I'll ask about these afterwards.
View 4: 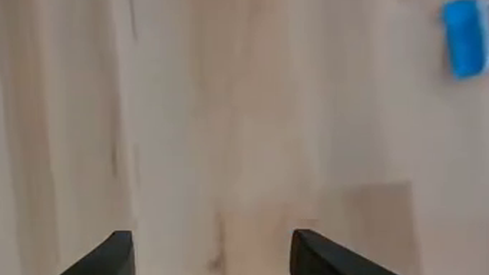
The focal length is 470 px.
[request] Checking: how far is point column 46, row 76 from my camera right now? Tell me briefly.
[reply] Roughly 9.9 inches from the viewpoint.
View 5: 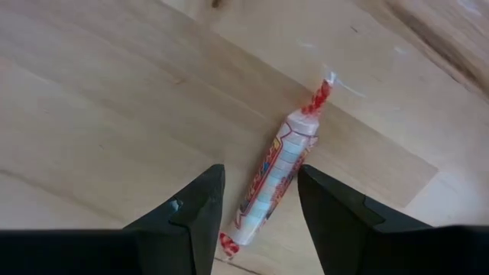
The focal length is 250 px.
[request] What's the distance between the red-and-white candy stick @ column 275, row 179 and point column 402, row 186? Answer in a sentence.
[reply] That's roughly 2.6 inches.
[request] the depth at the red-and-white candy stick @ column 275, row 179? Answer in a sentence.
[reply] The camera is 4.0 inches from the red-and-white candy stick @ column 275, row 179.
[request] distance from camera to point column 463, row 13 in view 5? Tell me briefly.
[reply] Estimated at 3.6 inches.
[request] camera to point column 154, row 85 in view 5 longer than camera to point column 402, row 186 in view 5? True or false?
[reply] False
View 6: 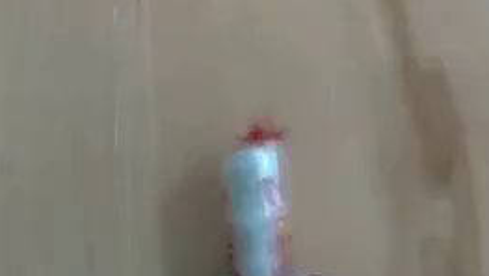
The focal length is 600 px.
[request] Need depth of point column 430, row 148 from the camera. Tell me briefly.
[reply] 5.2 inches.
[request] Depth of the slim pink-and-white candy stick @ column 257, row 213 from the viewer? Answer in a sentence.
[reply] The depth is 4.5 inches.
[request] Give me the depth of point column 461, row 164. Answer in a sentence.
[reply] The depth is 5.2 inches.
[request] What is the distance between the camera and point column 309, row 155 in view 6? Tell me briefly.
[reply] 5.0 inches.
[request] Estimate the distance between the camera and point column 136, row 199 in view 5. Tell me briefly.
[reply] 4.3 inches or so.
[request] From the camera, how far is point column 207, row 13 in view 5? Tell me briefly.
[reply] Roughly 3.3 inches.
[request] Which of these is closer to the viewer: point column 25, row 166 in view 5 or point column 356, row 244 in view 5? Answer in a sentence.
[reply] That would be point column 356, row 244 in view 5.
